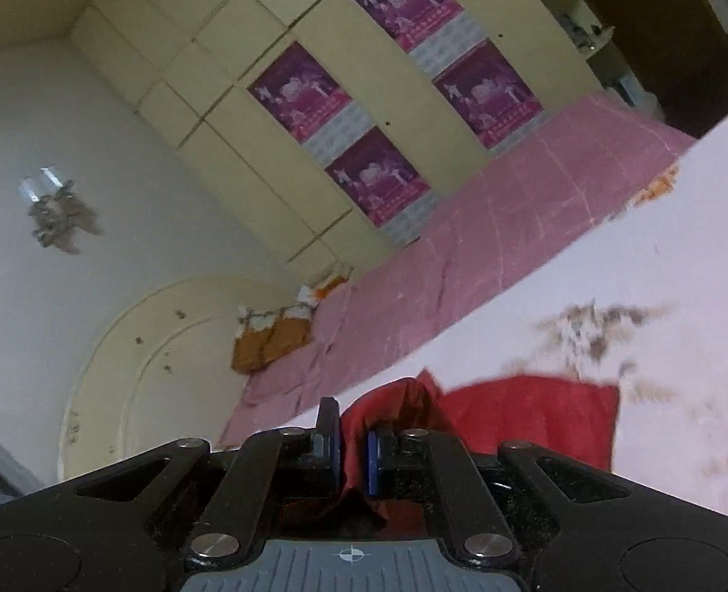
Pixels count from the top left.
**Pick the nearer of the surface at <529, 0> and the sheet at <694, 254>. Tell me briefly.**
It's the sheet at <694, 254>.

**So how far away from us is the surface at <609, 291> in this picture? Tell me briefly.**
0.46 m from the camera.

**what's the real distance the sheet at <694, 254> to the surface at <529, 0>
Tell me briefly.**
Straight line: 2.10 m.

